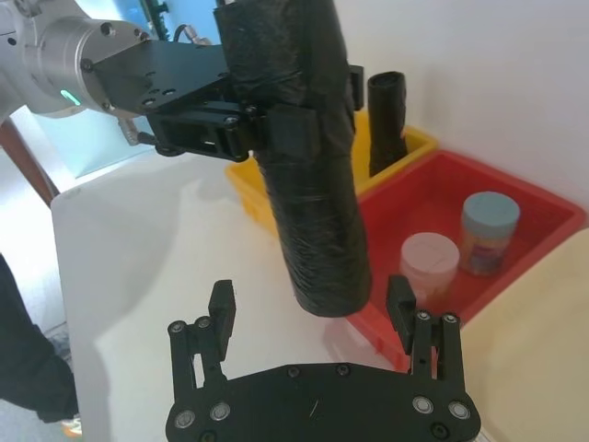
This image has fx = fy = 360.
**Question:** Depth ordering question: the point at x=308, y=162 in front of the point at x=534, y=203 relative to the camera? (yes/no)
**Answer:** Yes.

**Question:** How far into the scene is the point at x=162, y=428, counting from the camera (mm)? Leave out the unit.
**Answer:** 334

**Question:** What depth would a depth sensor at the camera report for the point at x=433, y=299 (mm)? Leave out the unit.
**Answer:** 332

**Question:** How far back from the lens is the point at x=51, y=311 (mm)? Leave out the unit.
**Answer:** 1354

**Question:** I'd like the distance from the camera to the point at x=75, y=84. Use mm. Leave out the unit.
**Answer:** 211

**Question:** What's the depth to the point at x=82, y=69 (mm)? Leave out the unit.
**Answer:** 202

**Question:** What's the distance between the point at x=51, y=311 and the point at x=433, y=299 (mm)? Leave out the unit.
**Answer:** 1490

